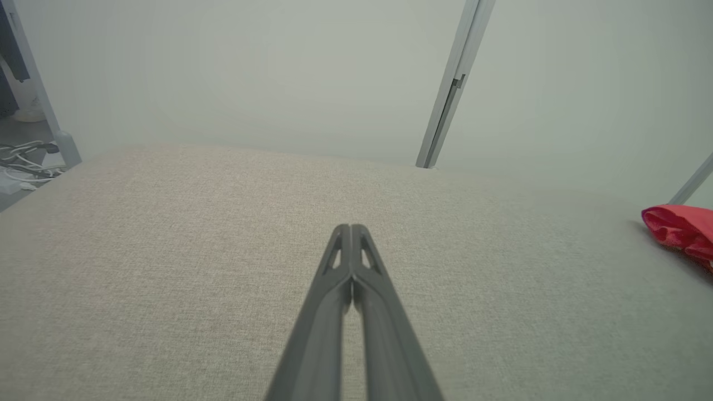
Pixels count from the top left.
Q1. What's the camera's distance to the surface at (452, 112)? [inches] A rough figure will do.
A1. From the lens, the surface at (452, 112) is about 30 inches away.

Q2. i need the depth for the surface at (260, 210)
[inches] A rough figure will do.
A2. The camera's distance to the surface at (260, 210) comes out to 12 inches.

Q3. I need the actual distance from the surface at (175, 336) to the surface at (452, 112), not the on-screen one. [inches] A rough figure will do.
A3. Straight-line distance, the surface at (175, 336) to the surface at (452, 112): 31 inches.

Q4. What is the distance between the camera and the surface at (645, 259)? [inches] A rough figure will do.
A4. The depth of the surface at (645, 259) is 15 inches.

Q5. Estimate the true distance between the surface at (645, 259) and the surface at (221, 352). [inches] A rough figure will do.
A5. Measured in 3D, the distance from the surface at (645, 259) to the surface at (221, 352) is 21 inches.

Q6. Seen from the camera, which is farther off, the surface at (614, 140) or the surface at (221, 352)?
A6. Comparing the surface at (614, 140) with the surface at (221, 352), the object at greater depth is the surface at (614, 140).

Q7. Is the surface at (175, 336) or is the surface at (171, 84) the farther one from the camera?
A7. Ranking the surface at (175, 336) and the surface at (171, 84) by depth, the farther comes out as the surface at (171, 84).

